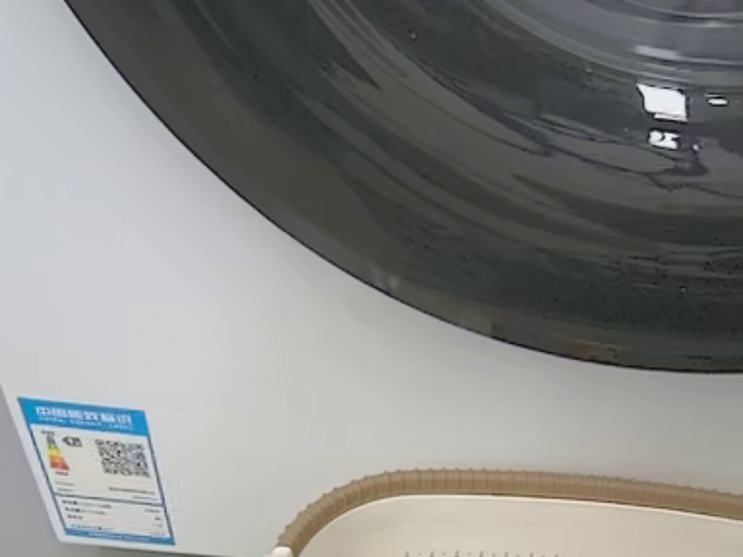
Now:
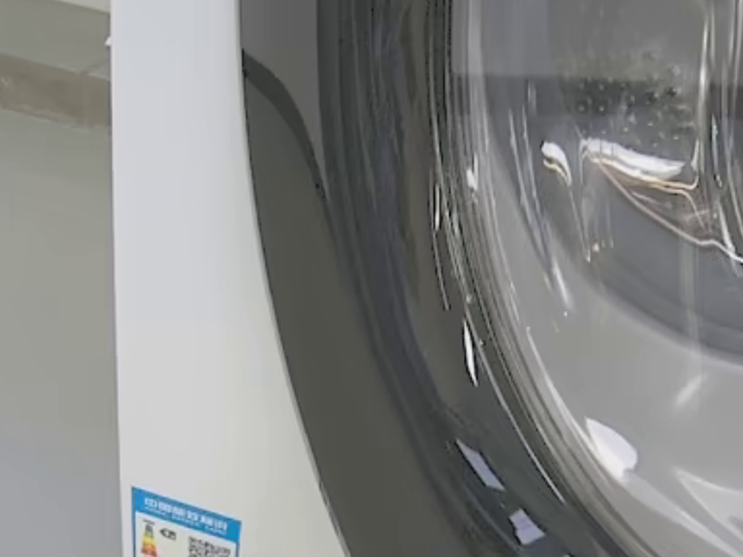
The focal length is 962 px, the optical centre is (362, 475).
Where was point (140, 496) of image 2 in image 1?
[30, 406]
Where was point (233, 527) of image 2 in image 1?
[137, 419]
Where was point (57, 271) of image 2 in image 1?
out of view
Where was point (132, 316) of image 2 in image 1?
out of view
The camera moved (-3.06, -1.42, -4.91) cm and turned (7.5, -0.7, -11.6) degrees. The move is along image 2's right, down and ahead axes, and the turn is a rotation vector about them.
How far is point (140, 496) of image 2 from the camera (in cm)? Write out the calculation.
Same point in image 1: (30, 406)
Lens distortion: small
Corrected for the turn = (30, 406) rotated by (-7.5, 0.7, 11.6) degrees = (53, 468)
Shift in x = 53 - 140 = -87 px
Pixels from centre = 53 - 362 = -309 px
Depth = (focal length * move right - pixels from centre * move ahead) / shift = (962 * (-3.06) - (-309) * (-4.91)) / (-87) = (-2943.72 - 1517.19) / (-87) = -4460.91 / (-87) = 51.3 cm
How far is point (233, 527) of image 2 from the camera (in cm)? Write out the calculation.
Same point in image 1: (137, 419)
Lens distortion: small
Corrected for the turn = (137, 419) rotated by (-7.5, 0.7, 11.6) degrees = (153, 501)
Shift in x = 153 - 233 = -80 px
Pixels from centre = 153 - 362 = -209 px
Depth = (focal length * move right - pixels from centre * move ahead) / shift = (962 * (-3.06) - (-209) * (-4.91)) / (-80) = (-2943.72 - 1026.19) / (-80) = -3969.91 / (-80) = 49.6 cm
